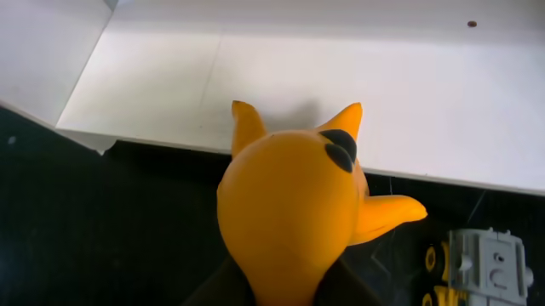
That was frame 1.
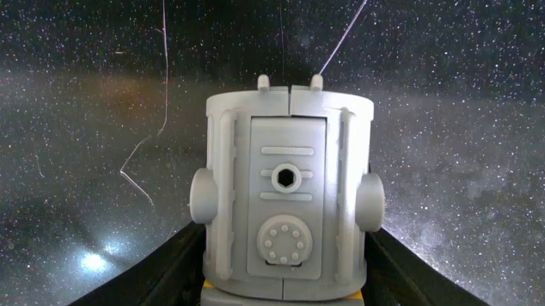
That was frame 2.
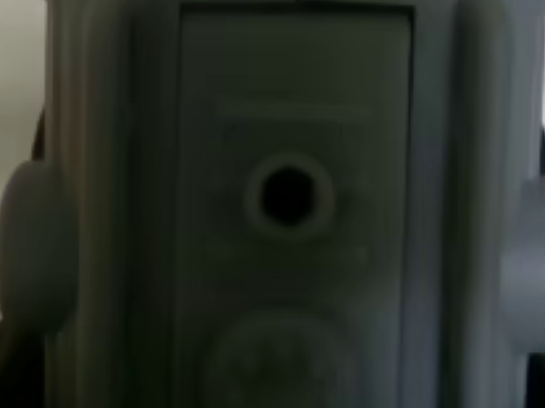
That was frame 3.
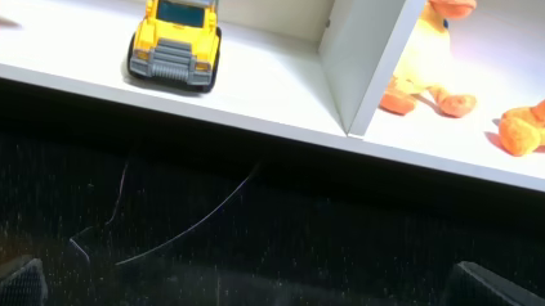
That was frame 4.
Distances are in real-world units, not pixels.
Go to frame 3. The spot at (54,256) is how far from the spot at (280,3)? 0.028 metres
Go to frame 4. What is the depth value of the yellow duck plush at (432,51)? 0.370 metres
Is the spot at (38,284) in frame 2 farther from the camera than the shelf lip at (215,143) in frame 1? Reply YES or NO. NO
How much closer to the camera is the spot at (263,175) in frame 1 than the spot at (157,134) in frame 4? 0.332 metres
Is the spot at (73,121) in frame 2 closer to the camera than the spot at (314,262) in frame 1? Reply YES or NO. NO
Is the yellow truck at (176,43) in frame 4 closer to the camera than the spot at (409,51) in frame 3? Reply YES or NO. NO
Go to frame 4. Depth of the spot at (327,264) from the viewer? 0.323 metres
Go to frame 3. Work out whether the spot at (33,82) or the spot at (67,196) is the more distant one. the spot at (33,82)
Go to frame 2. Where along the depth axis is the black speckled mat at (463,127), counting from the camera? 0.127 metres
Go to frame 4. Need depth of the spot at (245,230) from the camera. 0.329 metres
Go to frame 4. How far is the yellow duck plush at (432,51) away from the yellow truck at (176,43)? 0.220 metres
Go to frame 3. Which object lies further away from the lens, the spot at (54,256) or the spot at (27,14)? the spot at (27,14)
